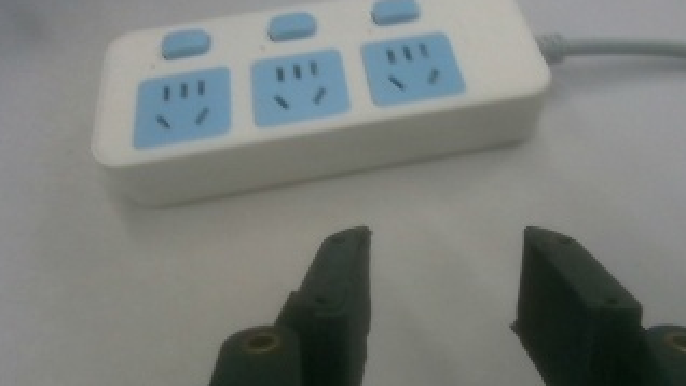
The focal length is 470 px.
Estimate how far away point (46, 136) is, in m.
0.20
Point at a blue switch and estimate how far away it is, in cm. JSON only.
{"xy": [188, 44], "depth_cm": 18.3}
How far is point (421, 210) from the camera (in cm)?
17.9
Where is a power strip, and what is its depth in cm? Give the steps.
Location: (266, 98)
Edge pixels: (96, 126), (541, 55)
Apparent size = √((541 − 96)² + (126 − 55)²) = 451 px
True size ≈ 16.4 cm
Depth = focal length × true size / apparent size = 470 × 16.4 / 451 = 17.1 cm
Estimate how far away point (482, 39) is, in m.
0.18
